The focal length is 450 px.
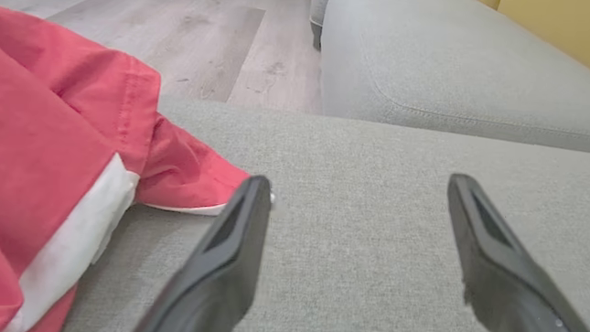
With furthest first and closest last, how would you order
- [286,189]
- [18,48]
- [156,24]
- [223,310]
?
1. [156,24]
2. [286,189]
3. [18,48]
4. [223,310]

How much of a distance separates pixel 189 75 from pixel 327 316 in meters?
1.338

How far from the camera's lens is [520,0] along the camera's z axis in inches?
55.02

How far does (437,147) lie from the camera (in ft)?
1.373

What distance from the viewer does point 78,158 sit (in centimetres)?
22.5

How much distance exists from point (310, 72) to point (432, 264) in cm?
144.8

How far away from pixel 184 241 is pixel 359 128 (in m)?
0.228

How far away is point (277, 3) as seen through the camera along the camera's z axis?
8.262 feet

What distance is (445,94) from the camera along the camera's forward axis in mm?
638

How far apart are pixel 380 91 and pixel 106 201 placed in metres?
0.505

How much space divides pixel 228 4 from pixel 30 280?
232.8 centimetres

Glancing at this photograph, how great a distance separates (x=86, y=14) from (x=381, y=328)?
1.963 meters

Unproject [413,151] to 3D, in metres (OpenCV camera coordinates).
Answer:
(0.109, -0.014, 0.402)

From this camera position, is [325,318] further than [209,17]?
No

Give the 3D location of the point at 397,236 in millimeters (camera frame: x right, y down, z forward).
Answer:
(67, 46, 286)

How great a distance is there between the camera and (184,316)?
0.072 metres

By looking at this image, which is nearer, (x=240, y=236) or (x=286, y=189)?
(x=240, y=236)

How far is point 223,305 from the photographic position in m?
0.079

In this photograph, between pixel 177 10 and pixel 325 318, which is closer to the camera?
pixel 325 318

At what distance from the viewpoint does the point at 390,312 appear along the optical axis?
0.235 metres

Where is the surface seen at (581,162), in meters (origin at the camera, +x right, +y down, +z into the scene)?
(0.295, -0.004, 0.423)

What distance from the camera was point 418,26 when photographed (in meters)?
0.908

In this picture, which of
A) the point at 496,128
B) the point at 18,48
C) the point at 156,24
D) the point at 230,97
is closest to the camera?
the point at 18,48
